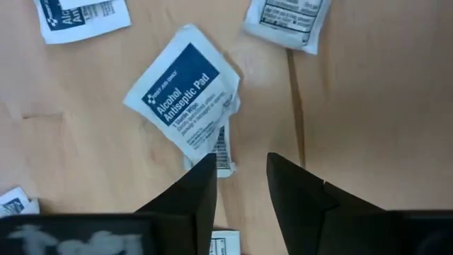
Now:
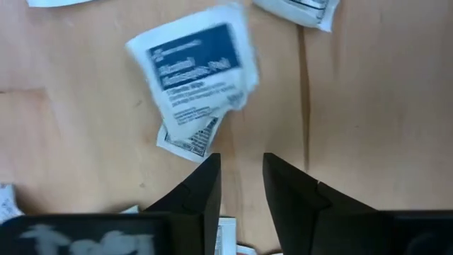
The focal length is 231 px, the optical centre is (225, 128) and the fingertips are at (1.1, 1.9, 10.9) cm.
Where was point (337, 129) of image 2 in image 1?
[331, 138]
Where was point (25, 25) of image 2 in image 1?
[43, 59]
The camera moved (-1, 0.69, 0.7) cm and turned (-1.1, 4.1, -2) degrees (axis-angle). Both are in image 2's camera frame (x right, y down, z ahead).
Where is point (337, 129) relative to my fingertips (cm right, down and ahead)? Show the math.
Same point in image 1: (331, 138)
Lens distortion: small
With the camera's turn undone = (331, 138) rotated by (1.1, -4.1, 2) degrees = (311, 137)
Shift in x = 311 - 337 = -26 px
Pixels from centre = 311 - 225 = 86 px
Depth = (focal length * move right - pixels from centre * move ahead) / shift = (231 * (-1) - 86 * 0.7) / (-26) = (-231 - 60.2) / (-26) = -291.2 / (-26) = 11.2 cm
Right of the camera = (x - centre x) * depth / focal length = (337 - 225) * 11.2 / 231 = 5.4 cm
Down from the camera = (y - centre y) * depth / focal length = (129 - 128) * 11.2 / 231 = 0.0 cm
From the fingertips = (right, down, depth) - fingertips = (5.4, 0.0, 11.2) - (1.1, 1.9, 10.9) = (4.3, -1.9, 0.3) cm
Is that point where the fingertips would close? maybe
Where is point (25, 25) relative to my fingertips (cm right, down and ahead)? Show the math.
Same point in image 1: (43, 59)
Lens distortion: small
With the camera's turn undone = (43, 59) rotated by (1.1, -4.1, 2) degrees = (16, 43)
Shift in y = 43 - 25 = 18 px
Pixels from centre = 43 - 128 = -85 px
Depth = (focal length * move down - pixels from centre * move ahead) / shift = (231 * 0.69 - (-85) * 0.7) / 18 = (159.39 - (-59.5)) / 18 = 218.89 / 18 = 12.2 cm
Right of the camera = (x - centre x) * depth / focal length = (25 - 225) * 12.2 / 231 = -10.6 cm
Down from the camera = (y - centre y) * depth / focal length = (25 - 128) * 12.2 / 231 = -5.4 cm
From the fingertips = (right, down, depth) - fingertips = (-10.6, -5.4, 12.2) - (1.1, 1.9, 10.9) = (-11.7, -7.3, 1.3) cm
Is that point where the fingertips would close? no
